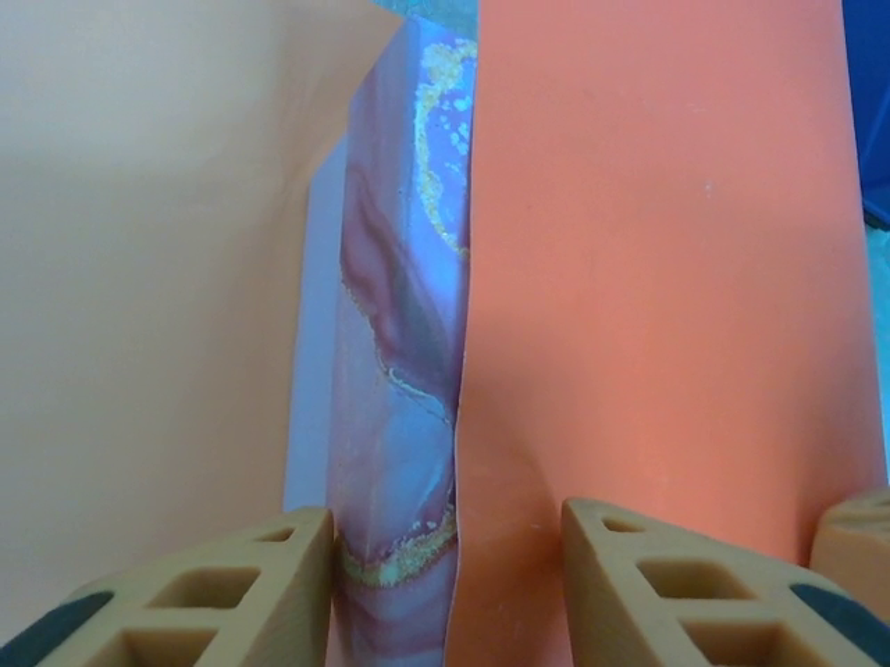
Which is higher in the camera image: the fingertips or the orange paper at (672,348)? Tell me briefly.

The orange paper at (672,348) is higher in the camera image.

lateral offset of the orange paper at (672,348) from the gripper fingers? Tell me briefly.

My estimate is 45 millimetres to the right.

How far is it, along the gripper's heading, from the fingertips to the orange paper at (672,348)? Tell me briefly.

Still 25 millimetres.

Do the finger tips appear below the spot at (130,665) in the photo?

No.

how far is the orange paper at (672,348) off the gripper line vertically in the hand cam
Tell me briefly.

Looks like 22 millimetres up.

